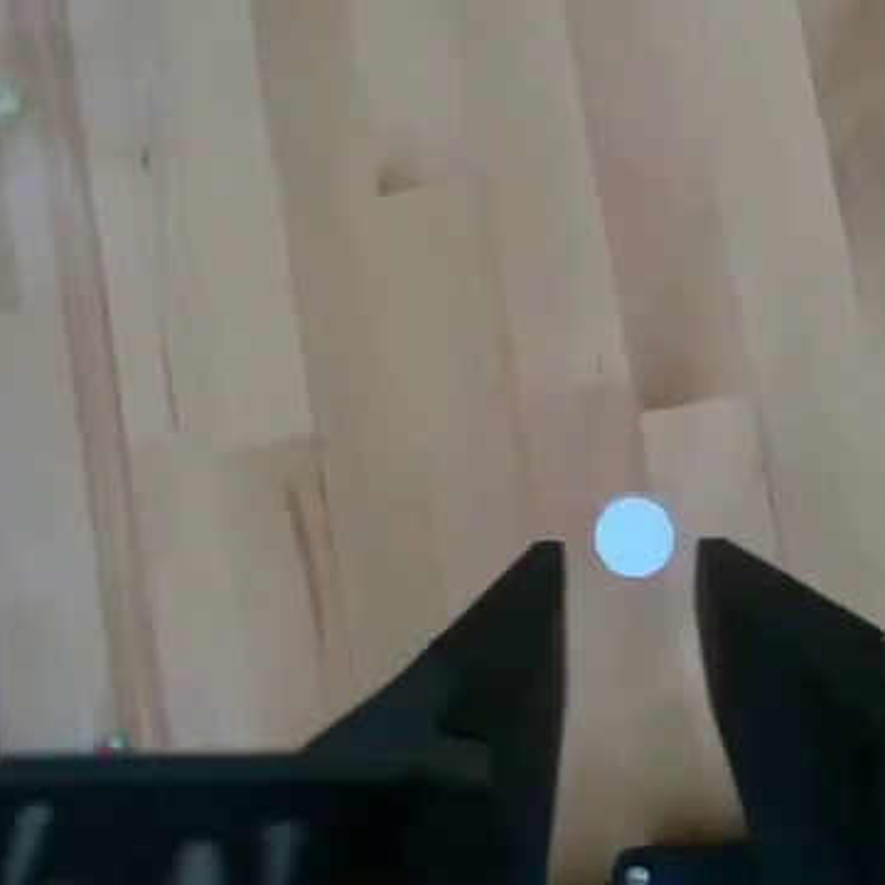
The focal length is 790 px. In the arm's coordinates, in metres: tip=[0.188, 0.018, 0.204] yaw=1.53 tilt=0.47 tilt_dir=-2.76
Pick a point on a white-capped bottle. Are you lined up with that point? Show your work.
White-capped bottle: at (635, 534)
Spot straight below the gripper: (696, 520)
Error right in the image ≈ -0.018 m
Error up in the image ≈ -0.003 m
Image right, in the arm's axes = (cos(yaw), sin(yaw)) = (cos(1.53), sin(1.53)) = (0.041, 0.999)
Image up, in the arm's axes = (-sin(yaw), cos(yaw)) = (-0.999, 0.041)
Move = error right × image right + error up × image up = -0.018 × (0.041, 0.999) + (-0.003) × (-0.999, 0.041) = (0.002, -0.018) m
Target = tip + move = (0.188, 0.018) + (0.002, -0.018) = (0.190, 0.000) m
Distance to move = √(0.002² + (-0.018)²) = 0.018 m
Lined up (within 0.02 m)? 0.018 < 0.02, so yes
